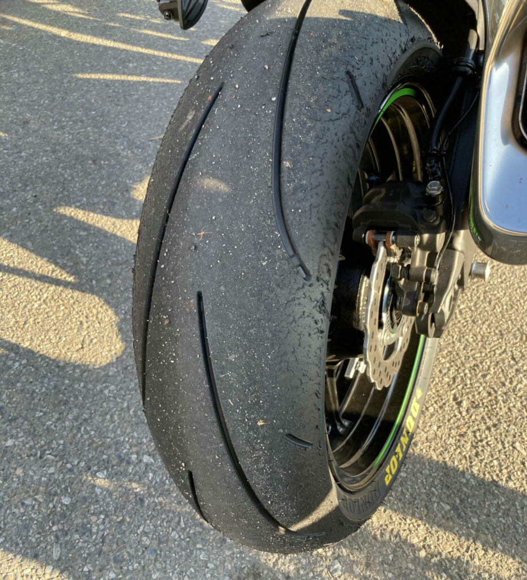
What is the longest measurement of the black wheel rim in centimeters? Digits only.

49.1

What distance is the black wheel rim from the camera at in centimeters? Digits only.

93.4

